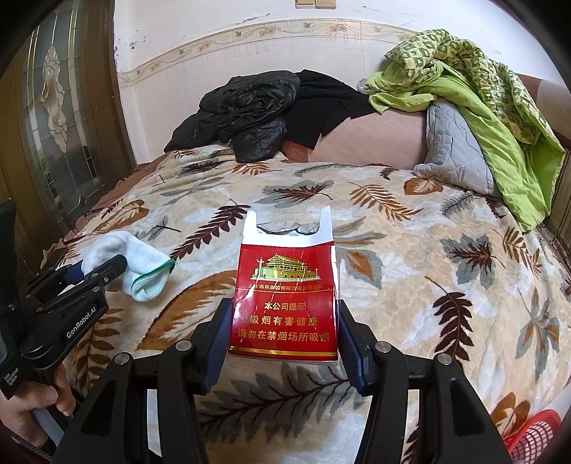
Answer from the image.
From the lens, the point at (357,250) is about 29 cm away.
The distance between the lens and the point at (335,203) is 40 cm.
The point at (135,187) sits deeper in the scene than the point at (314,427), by 43 cm.
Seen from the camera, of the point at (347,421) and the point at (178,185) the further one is the point at (178,185).
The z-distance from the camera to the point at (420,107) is 50 cm.
